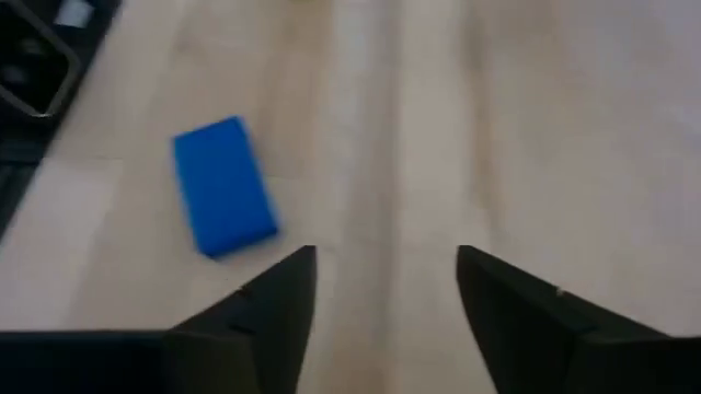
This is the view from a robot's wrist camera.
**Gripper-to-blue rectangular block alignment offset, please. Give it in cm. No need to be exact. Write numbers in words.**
seven centimetres to the left / one centimetre up

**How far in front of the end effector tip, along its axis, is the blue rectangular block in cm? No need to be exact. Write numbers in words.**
five centimetres

